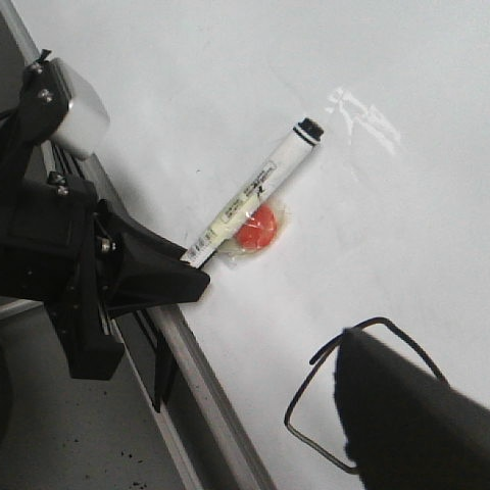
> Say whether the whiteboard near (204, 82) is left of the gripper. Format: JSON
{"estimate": false}
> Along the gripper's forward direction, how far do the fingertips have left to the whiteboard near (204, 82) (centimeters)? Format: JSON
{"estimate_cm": 25.4}
